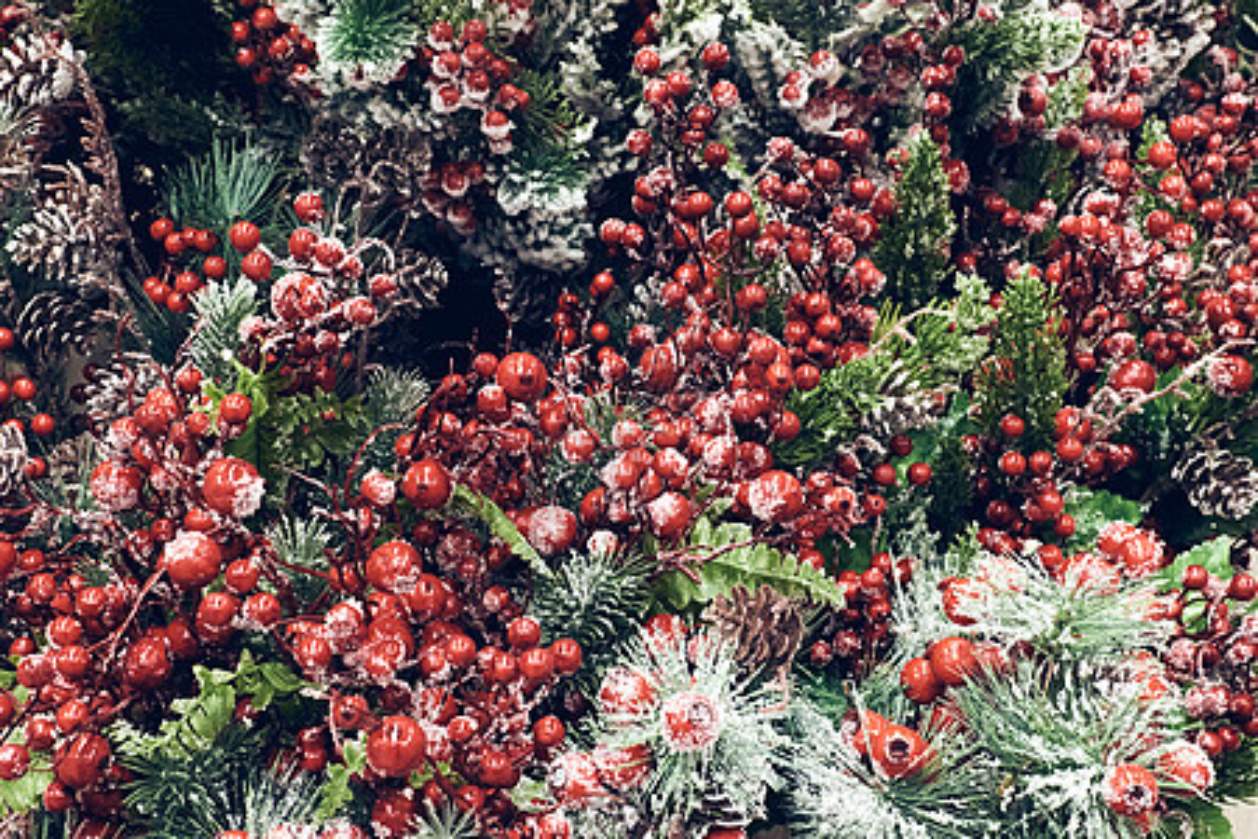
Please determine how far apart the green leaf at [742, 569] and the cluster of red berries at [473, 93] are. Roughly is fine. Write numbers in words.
Thirty centimetres

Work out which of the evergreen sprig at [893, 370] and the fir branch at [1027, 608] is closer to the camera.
The fir branch

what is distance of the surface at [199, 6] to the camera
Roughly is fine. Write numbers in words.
Ninety-eight centimetres

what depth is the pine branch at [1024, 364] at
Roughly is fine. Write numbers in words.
Eighty-six centimetres

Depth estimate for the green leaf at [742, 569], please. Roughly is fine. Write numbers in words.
Eighty centimetres

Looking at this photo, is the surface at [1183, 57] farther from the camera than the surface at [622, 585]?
Yes

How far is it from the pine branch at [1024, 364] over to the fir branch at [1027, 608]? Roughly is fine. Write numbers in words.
Sixteen centimetres

